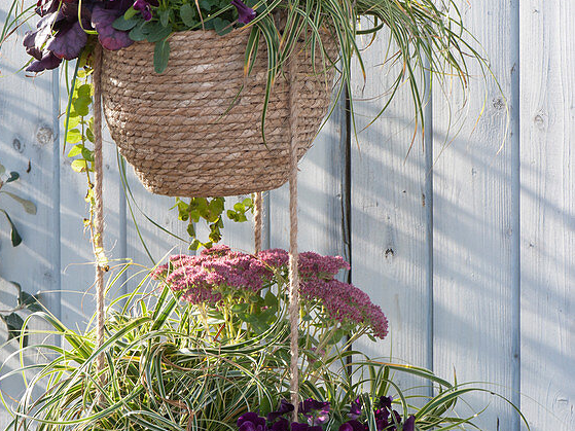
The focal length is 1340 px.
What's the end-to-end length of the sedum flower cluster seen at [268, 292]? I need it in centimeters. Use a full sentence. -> Along its longest axis, the sedum flower cluster seen at [268, 292] measures 26 cm.
